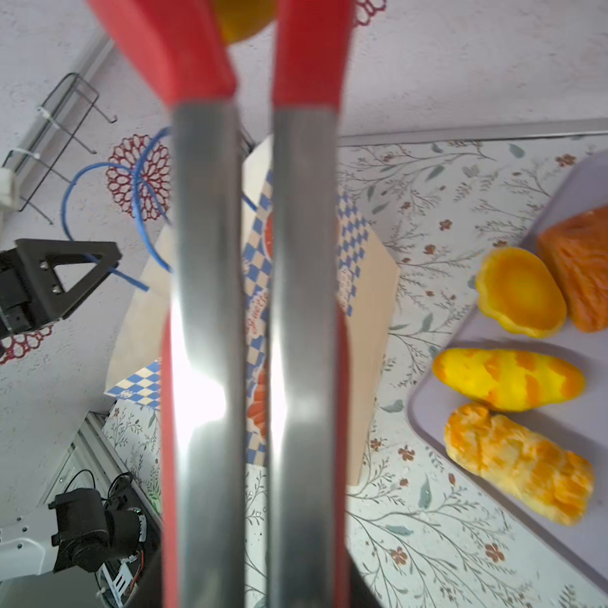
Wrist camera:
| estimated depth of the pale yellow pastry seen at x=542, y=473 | 28.5 centimetres |
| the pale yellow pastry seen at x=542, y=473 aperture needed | 5.6 centimetres |
